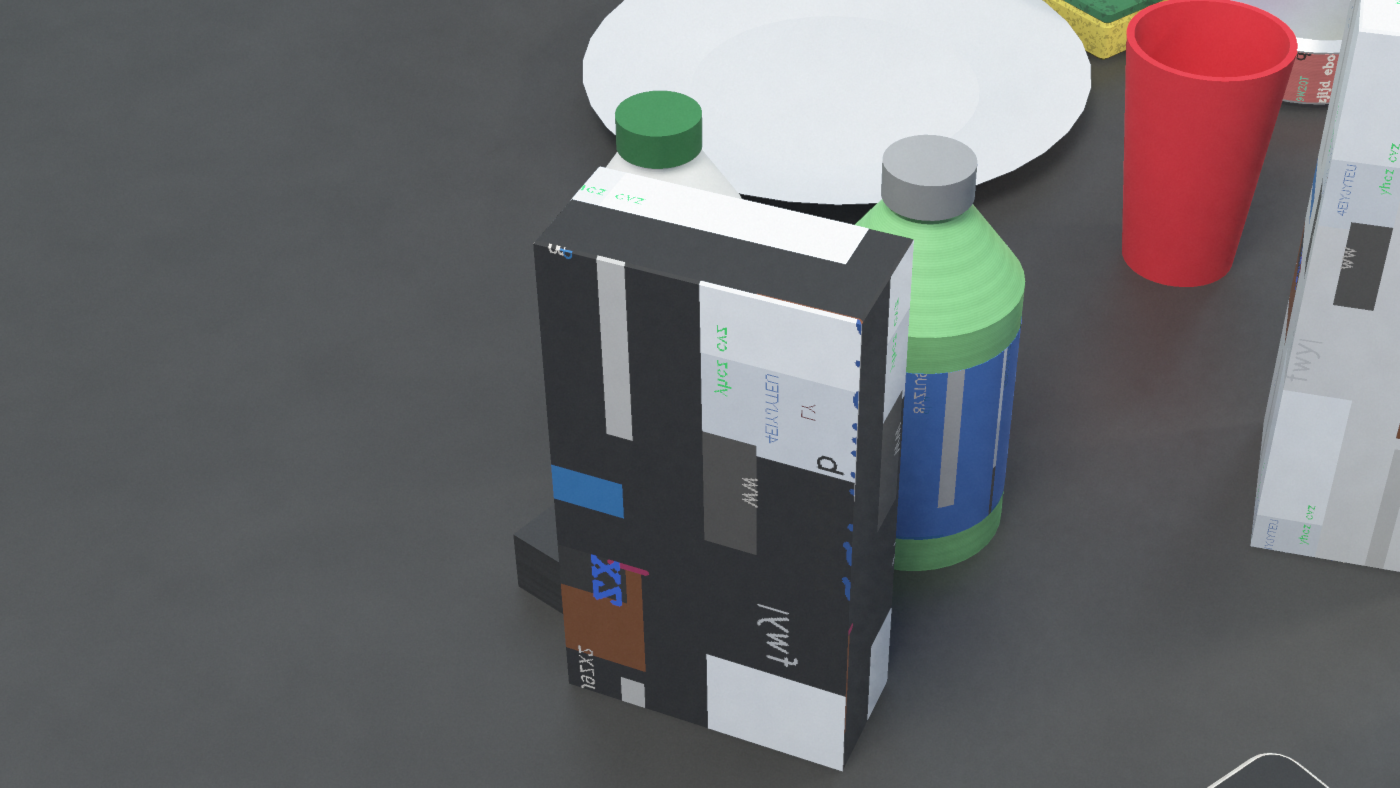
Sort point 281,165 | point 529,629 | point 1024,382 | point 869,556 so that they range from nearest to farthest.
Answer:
point 869,556
point 529,629
point 1024,382
point 281,165

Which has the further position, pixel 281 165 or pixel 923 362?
pixel 281 165

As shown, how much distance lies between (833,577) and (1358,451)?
0.673 ft

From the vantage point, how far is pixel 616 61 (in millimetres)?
969

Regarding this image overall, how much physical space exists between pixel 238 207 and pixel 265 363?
0.115m

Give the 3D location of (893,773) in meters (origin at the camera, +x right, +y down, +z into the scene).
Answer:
(0.061, 0.120, 0.651)

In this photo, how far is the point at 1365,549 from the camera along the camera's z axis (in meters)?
0.715

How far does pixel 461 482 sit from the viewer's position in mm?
762

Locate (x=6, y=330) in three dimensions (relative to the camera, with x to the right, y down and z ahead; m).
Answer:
(-0.282, -0.026, 0.838)

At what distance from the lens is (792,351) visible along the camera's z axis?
21.83 inches

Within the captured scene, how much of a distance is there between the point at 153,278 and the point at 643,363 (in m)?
0.357

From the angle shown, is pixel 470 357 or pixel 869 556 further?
pixel 470 357

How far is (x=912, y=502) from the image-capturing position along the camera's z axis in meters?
0.701

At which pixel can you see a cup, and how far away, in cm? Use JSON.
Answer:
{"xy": [1197, 132], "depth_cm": 79.4}

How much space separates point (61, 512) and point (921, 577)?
312 mm

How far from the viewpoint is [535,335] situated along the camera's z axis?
83.0 cm

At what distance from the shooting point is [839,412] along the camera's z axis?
22.08 inches

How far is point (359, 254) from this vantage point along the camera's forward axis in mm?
875
